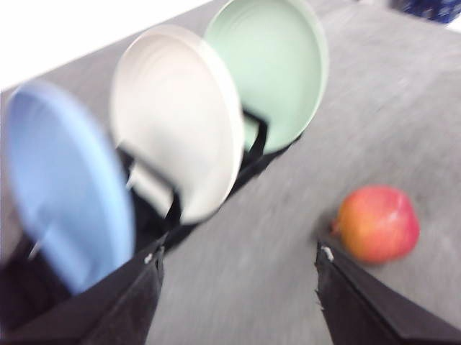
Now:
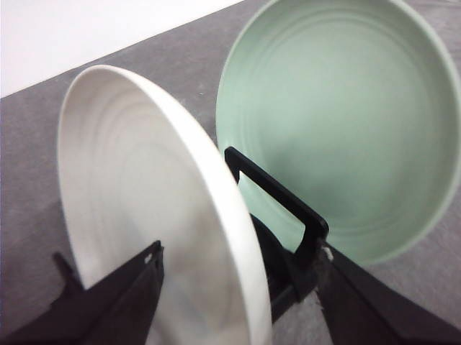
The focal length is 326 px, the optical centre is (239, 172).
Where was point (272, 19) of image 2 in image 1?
[233, 9]
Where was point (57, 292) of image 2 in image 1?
hidden
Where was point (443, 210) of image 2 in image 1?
[323, 99]
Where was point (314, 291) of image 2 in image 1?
[267, 168]
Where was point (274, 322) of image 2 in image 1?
[245, 182]
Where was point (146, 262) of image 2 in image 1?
on the gripper
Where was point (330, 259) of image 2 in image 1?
on the gripper
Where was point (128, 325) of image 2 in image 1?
on the gripper
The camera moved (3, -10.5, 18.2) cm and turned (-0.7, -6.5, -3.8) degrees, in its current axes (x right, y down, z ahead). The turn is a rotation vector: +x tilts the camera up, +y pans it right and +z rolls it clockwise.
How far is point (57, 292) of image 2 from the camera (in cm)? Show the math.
Same point in image 1: hidden, so can't triangulate
Depth by eye ≈ 27.5 cm
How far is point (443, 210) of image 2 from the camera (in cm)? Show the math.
Same point in image 1: (323, 99)
Lens distortion: small
Without the rotation = (323, 99) rotated by (0.7, 6.5, 3.8) degrees = (369, 99)
Shift in y = 99 - 210 = -111 px
Pixels from centre = 99 - 172 = -73 px
Depth = (focal length × move down - pixels from centre × move ahead) / shift = (326 × (-10.5) - (-73) × 18.2) / (-111) = (-3423 - (-1328.6)) / (-111) = -2094.4 / (-111) = 18.9 cm
